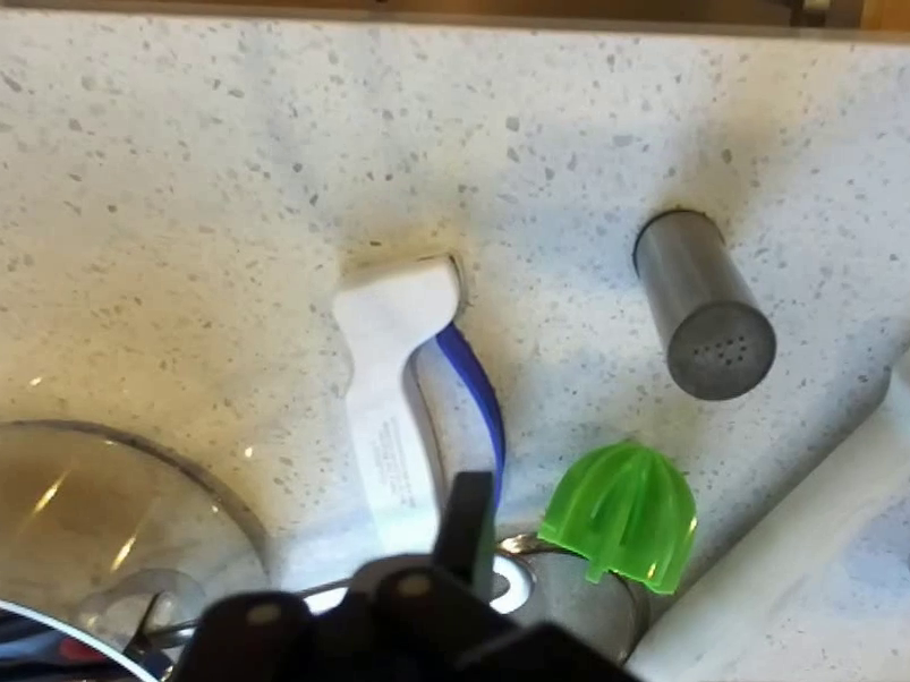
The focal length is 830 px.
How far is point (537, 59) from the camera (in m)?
0.269
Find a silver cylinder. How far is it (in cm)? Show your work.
Position in the image: (716, 332)
Endpoints: (657, 326), (744, 283)
Size in pixels = √((744 - 657)² + (326 - 283)²) = 97 px
True size ≈ 2.8 cm
Depth = focal length · true size / size in pixels = 830 · 2.8 / 97 = 24.0 cm
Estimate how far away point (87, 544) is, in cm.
28.2
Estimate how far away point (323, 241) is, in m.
0.299
